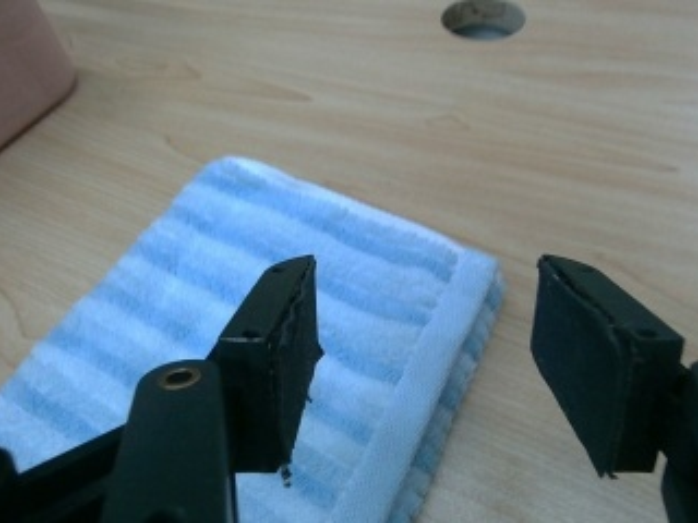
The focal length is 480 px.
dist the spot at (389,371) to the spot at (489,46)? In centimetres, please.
20.5 cm
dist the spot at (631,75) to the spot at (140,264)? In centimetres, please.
24.1 cm
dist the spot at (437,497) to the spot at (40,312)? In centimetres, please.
16.0 cm
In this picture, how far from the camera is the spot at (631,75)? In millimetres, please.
227 mm
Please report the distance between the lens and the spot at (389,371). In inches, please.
5.2 in
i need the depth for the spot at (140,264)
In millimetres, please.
167 mm
